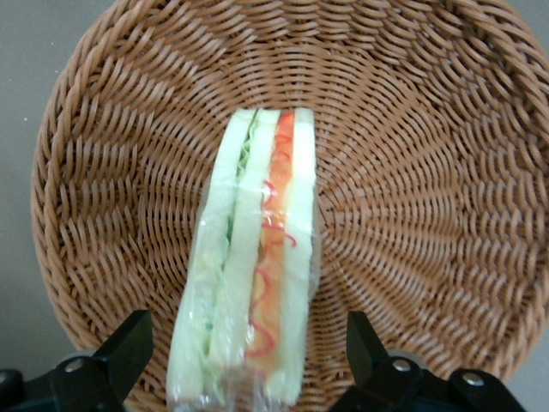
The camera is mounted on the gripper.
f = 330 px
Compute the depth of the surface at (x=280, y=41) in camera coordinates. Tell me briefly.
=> Depth: 20.5cm.
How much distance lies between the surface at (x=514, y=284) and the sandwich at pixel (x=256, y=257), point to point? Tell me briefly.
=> Around 15.6cm.
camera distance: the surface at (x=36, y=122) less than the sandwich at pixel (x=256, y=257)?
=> no
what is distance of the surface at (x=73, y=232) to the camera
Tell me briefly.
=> 18.9cm.
